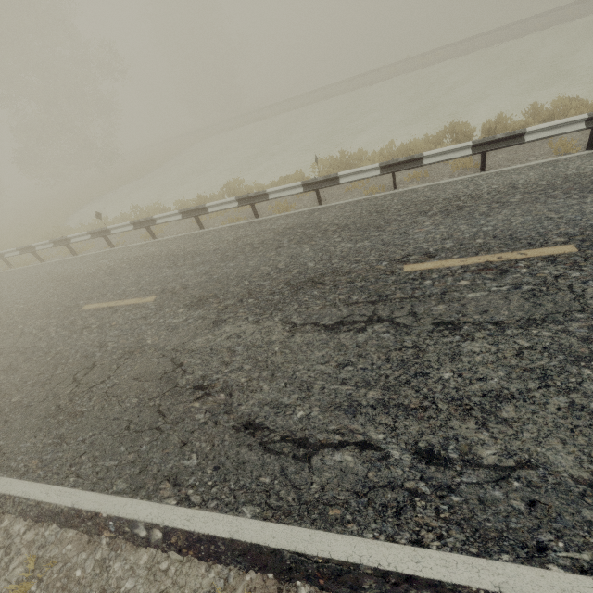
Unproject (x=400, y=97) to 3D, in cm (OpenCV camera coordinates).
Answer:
(805, -1535, 2291)

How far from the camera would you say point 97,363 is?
5.28 meters

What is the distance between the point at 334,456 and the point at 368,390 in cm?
80

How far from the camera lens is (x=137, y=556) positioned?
293 centimetres

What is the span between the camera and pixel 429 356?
3.46 metres

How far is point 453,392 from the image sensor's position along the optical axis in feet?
10.1

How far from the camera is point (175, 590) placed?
8.69 feet

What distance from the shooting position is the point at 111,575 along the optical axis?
2.88 meters

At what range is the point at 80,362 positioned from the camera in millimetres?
5465

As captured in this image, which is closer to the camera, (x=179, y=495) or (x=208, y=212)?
(x=179, y=495)

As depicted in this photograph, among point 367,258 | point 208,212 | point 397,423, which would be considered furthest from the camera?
point 208,212

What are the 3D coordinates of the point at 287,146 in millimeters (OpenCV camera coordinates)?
(-590, -10031, 19875)

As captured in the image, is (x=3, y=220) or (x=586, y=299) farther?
(x=3, y=220)

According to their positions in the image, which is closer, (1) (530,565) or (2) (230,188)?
(1) (530,565)

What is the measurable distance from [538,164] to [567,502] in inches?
271

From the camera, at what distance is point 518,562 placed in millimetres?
2088

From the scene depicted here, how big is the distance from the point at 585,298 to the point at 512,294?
2.23 feet

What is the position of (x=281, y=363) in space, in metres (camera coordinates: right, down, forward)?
(-0.21, 0.92, 4.04)

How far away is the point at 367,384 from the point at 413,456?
33.8 inches

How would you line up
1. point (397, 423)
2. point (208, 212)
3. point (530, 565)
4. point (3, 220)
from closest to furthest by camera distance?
point (530, 565)
point (397, 423)
point (208, 212)
point (3, 220)

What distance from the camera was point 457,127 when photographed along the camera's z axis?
8617 mm
